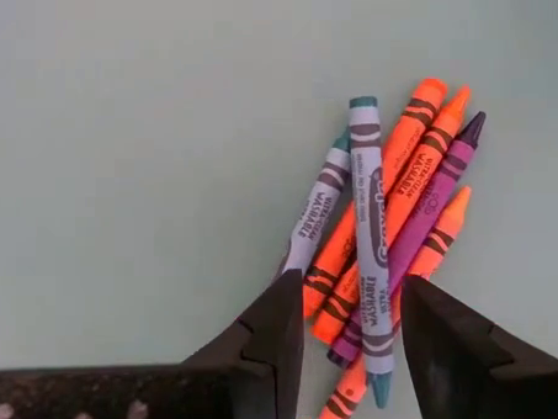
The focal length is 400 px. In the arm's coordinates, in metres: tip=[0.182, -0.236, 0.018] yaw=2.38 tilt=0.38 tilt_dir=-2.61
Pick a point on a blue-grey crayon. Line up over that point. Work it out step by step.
Blue-grey crayon: at (368, 233)
Where the gripper would land: (343, 283)
Offset right in the image: about 0.007 m
Offset up in the image: about 0.015 m
Image right, in the arm's axes = (cos(yaw), sin(yaw)) = (cos(2.38), sin(2.38)) = (-0.724, 0.690)
Image up, in the arm's axes = (-sin(yaw), cos(yaw)) = (-0.690, -0.724)
Move = offset right * image right + offset up * image up = 0.007 * (-0.724, 0.690) + 0.015 * (-0.690, -0.724) = (-0.015, -0.006) m
Goal = tip + move = (0.182, -0.236) + (-0.015, -0.006) = (0.167, -0.242) m
Length of the move = sqrt((-0.015)^2 + (-0.006)^2) = 0.016 m
Already lined up (within 0.02 m)? 0.016 < 0.02, so yes
